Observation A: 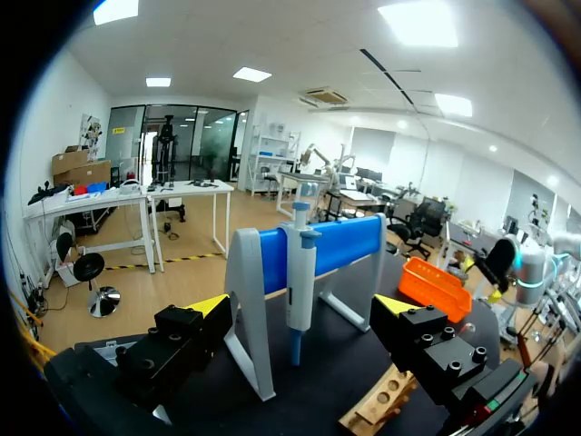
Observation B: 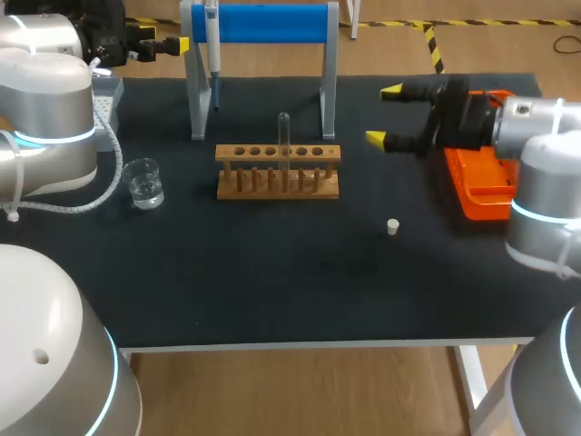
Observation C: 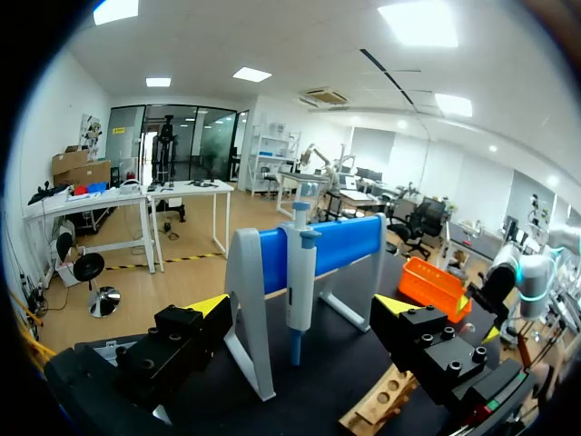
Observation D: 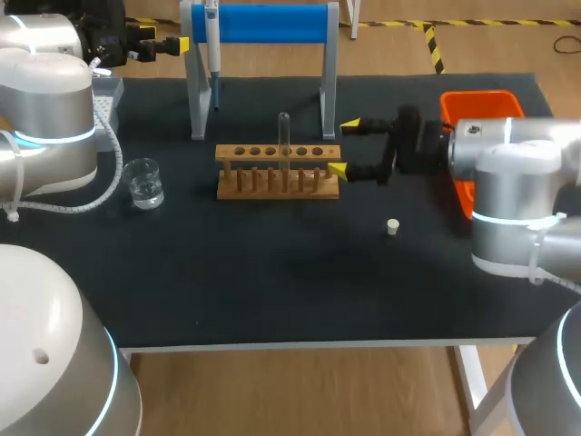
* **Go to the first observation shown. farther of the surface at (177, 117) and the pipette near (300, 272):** The surface at (177, 117).
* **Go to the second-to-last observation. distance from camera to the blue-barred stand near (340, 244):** 0.9ft.
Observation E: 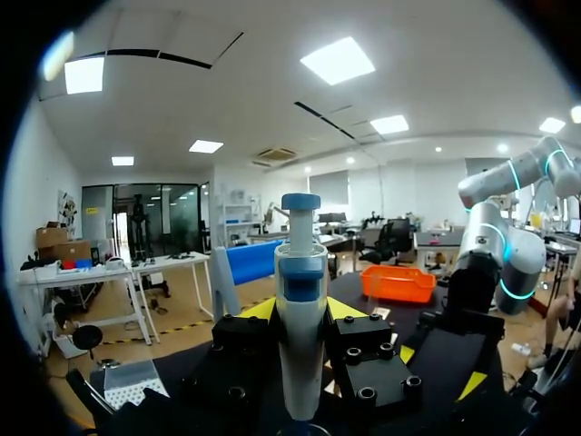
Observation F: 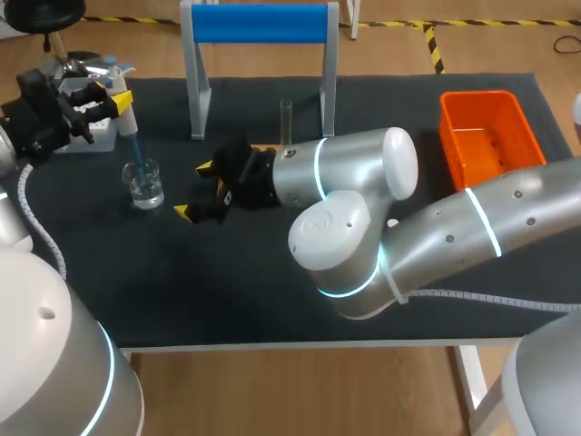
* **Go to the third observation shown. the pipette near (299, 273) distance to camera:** 0.6ft.
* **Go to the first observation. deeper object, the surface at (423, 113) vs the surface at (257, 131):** The surface at (257, 131).
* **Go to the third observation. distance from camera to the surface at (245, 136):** 14.6ft.
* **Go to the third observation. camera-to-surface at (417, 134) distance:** 13.1ft.
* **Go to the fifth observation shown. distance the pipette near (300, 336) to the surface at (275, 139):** 12.7ft.
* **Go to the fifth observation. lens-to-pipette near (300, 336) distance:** 0.3ft.
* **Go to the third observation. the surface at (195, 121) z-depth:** 13.8ft.
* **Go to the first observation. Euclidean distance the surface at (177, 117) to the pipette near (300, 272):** 19.0ft.
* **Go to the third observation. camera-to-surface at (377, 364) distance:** 1.0ft.
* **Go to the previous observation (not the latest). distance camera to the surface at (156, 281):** 7.6ft.
